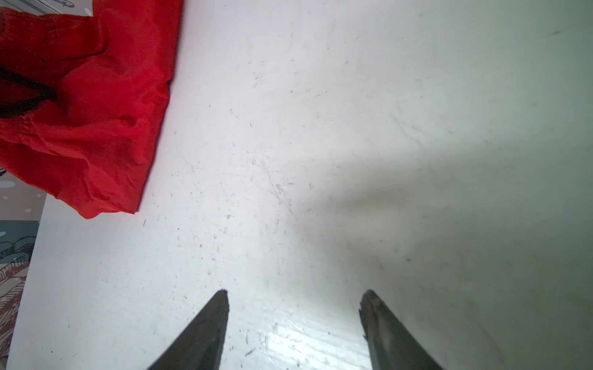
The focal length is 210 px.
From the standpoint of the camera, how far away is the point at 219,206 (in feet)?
0.622

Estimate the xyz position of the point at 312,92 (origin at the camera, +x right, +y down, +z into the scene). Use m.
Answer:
(0.013, -0.065, 0.161)

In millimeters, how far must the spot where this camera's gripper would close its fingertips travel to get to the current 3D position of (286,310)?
57

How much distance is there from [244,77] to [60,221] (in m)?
0.466

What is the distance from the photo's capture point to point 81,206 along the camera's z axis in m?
0.276

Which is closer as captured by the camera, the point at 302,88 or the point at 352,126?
the point at 352,126

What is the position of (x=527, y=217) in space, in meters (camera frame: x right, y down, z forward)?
(0.104, 0.015, 0.093)

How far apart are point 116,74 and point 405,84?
350 mm

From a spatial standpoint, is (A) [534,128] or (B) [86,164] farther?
(B) [86,164]

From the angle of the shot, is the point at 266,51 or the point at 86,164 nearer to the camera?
the point at 266,51

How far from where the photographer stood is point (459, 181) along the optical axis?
0.353 feet

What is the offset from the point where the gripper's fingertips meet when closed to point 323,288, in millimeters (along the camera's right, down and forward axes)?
(19, 13, 38)

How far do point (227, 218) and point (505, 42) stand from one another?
20.9 centimetres

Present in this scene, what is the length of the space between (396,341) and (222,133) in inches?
7.71

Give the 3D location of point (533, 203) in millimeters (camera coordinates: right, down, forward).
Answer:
(107, 9, 93)

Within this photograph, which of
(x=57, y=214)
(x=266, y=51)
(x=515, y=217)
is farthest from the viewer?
(x=57, y=214)

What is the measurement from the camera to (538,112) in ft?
0.320

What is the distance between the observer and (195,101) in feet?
0.778

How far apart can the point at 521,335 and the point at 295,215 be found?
0.121 m

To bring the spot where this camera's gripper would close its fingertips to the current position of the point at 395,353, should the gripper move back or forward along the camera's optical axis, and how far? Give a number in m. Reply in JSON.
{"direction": "back", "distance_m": 0.030}

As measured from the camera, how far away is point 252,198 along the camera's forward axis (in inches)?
6.79

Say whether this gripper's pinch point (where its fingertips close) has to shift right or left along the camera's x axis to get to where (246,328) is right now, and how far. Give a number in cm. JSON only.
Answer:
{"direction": "left", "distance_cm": 3.6}

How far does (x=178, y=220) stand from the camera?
216mm

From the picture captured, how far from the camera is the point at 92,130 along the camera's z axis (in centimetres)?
25.1

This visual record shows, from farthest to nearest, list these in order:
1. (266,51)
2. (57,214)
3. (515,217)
(57,214)
(266,51)
(515,217)

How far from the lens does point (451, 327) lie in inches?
3.93

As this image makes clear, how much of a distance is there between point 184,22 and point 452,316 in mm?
393
